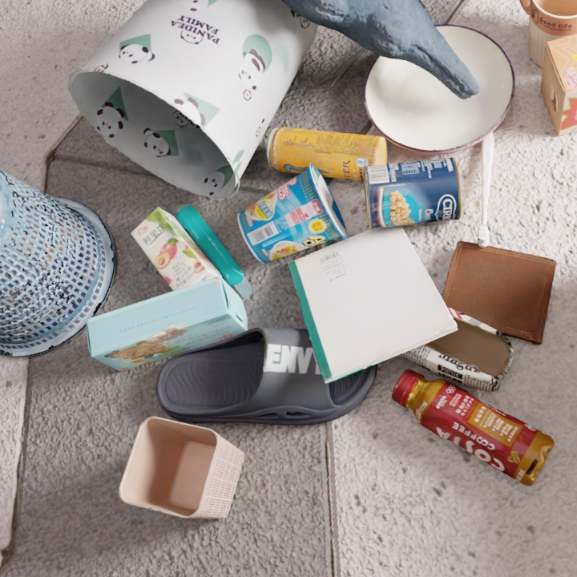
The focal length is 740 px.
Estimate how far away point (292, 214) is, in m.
0.845
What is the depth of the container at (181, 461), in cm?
79.2
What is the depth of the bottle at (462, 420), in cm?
78.9
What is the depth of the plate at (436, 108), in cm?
94.8
